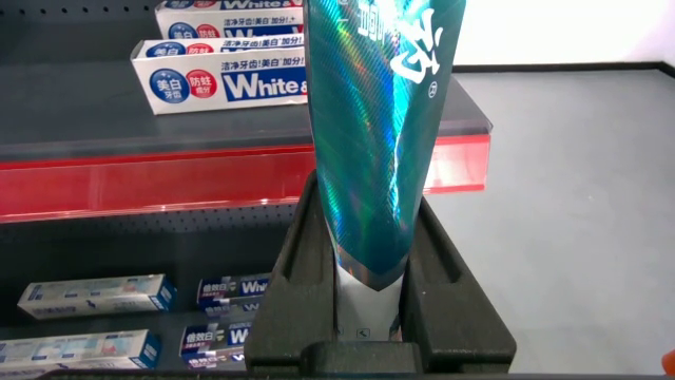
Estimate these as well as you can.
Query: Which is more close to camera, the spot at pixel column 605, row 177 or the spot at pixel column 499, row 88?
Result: Of the spot at pixel column 605, row 177 and the spot at pixel column 499, row 88, nearest the camera position is the spot at pixel column 605, row 177.
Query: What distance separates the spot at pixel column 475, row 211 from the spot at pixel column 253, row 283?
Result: Between the spot at pixel column 475, row 211 and the spot at pixel column 253, row 283, the distance is 0.99 m.
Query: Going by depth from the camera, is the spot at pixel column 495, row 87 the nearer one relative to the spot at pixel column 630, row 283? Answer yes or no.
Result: no
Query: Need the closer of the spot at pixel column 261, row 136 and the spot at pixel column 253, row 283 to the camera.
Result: Of the spot at pixel column 261, row 136 and the spot at pixel column 253, row 283, the lower depth value goes to the spot at pixel column 261, row 136.
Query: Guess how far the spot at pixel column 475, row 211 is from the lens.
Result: The spot at pixel column 475, row 211 has a depth from the camera of 1.30 m.
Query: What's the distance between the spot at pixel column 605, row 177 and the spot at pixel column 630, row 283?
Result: In the real scene, the spot at pixel column 605, row 177 and the spot at pixel column 630, row 283 are separated by 0.50 m, point to point.
